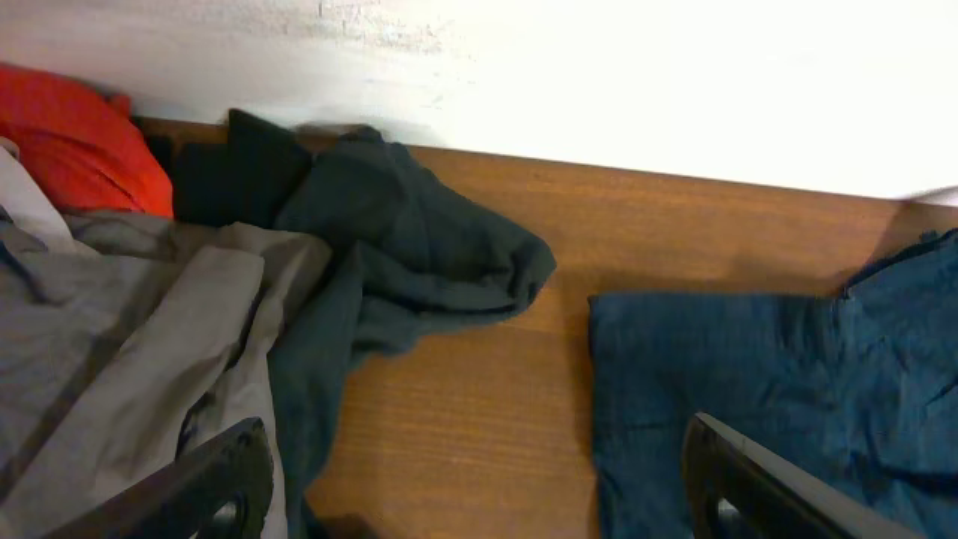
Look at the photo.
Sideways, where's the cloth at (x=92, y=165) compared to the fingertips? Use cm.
left 27.7 cm
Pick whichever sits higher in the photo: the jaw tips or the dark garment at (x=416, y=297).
the dark garment at (x=416, y=297)
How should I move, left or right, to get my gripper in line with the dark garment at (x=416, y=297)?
left
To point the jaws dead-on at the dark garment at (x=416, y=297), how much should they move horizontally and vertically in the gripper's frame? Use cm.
left 4.2 cm and down 8.5 cm
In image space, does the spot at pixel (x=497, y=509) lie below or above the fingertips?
below
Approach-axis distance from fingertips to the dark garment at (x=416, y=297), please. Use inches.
8.2 in
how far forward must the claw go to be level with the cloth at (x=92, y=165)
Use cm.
26.9 cm
